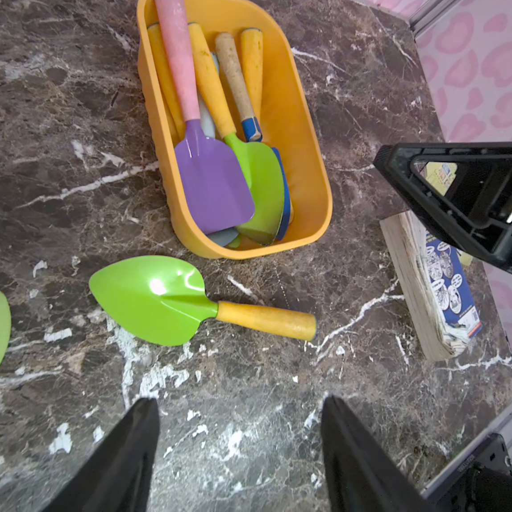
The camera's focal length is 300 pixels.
The sideways correction needed to align the end effector with the purple shovel at 218,194 is 2 cm to the left.
Depth-wise, along the approach, the purple shovel at 218,194 lies in front of the fingers by 21 cm.
